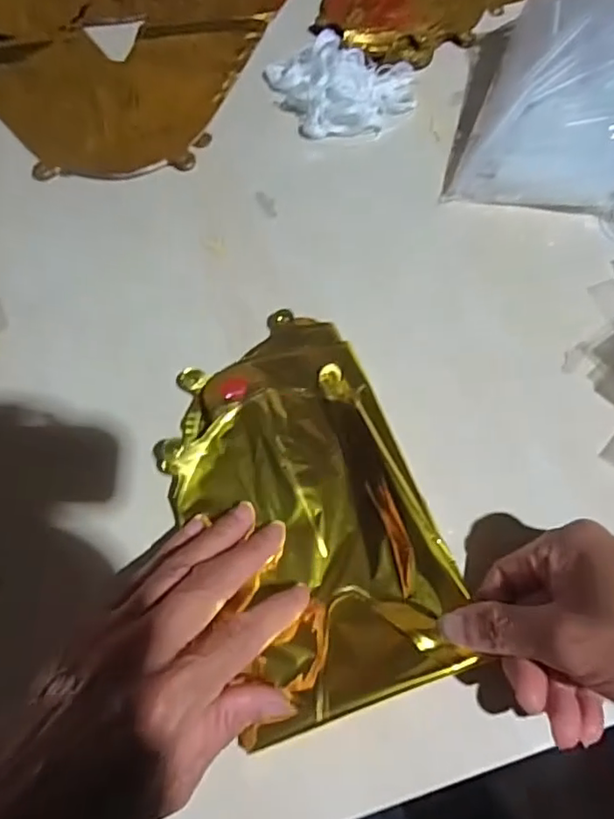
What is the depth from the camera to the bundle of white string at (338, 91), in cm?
46.7
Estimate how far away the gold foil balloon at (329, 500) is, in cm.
32.8
